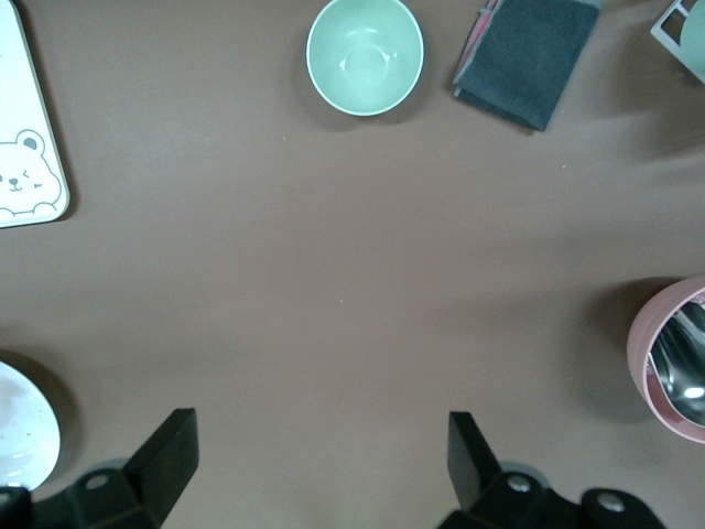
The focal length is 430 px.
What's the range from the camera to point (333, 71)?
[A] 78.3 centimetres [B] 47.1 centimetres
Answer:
B
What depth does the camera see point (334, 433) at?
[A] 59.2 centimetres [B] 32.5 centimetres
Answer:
A
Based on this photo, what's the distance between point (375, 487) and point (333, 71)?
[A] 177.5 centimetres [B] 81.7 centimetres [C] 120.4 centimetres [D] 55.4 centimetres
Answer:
D
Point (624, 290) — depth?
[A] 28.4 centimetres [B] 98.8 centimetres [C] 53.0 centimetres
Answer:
C
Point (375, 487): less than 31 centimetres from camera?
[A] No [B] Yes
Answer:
A
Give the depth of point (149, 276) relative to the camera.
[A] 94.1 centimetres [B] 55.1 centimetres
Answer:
B
